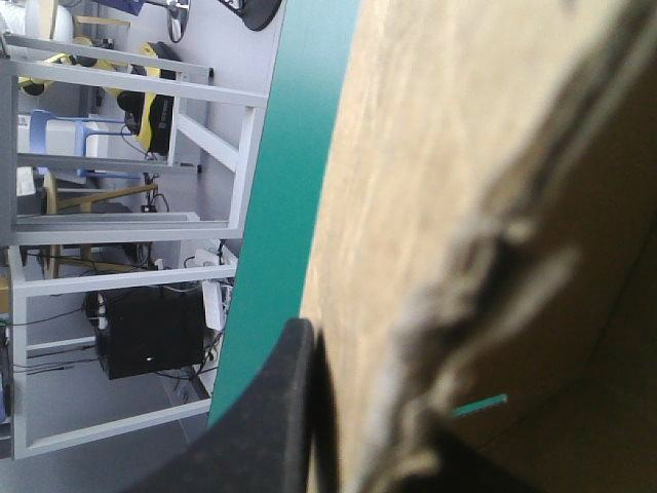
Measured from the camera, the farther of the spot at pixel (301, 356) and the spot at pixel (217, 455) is the spot at pixel (301, 356).
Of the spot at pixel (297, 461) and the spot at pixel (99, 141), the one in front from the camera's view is the spot at pixel (297, 461).
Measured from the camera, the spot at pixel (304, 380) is 88 mm away.
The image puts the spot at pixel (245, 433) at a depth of 72 mm.
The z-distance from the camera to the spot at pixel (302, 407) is 80 mm.
